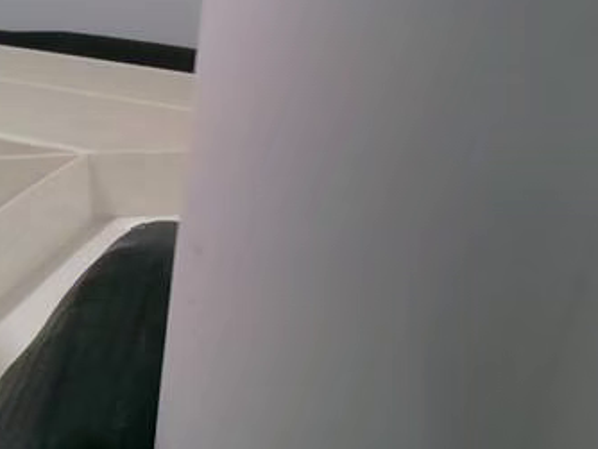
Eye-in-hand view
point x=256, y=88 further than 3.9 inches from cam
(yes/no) No
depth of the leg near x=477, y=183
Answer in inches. 2.2 inches
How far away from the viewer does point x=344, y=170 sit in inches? 2.2 inches
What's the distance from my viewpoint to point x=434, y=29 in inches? 2.1 inches
